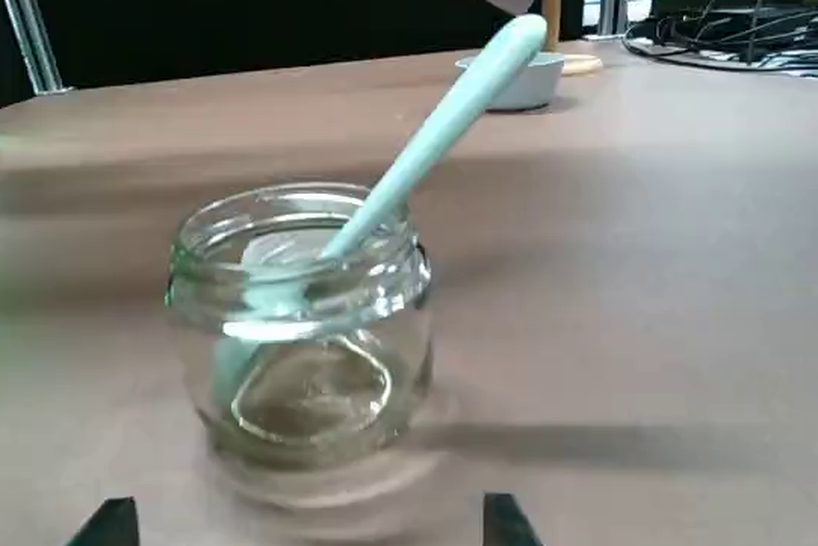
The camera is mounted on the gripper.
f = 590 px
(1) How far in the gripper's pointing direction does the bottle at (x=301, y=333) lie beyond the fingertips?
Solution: 8mm
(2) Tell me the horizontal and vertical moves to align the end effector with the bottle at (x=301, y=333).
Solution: left: 4mm / up: 45mm
